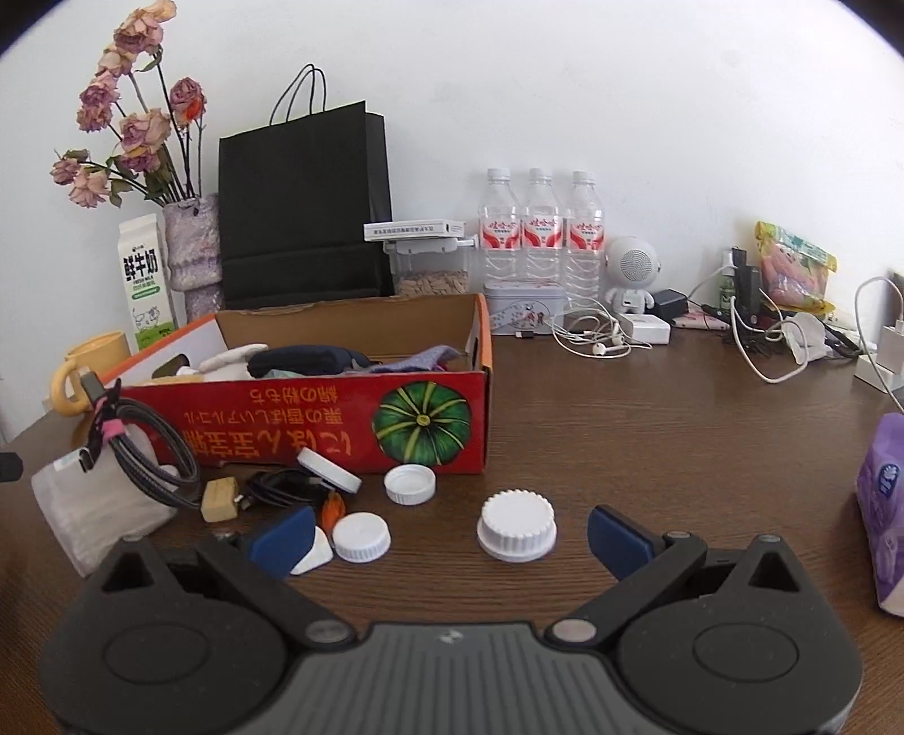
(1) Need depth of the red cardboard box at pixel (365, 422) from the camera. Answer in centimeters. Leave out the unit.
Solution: 25.0
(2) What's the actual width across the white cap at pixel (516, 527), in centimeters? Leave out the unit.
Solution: 4.0
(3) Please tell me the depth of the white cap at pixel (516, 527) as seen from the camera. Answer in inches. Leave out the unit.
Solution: 7.8
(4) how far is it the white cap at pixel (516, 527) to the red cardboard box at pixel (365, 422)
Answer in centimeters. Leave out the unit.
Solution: 10.9
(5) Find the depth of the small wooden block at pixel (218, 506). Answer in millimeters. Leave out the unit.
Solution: 222
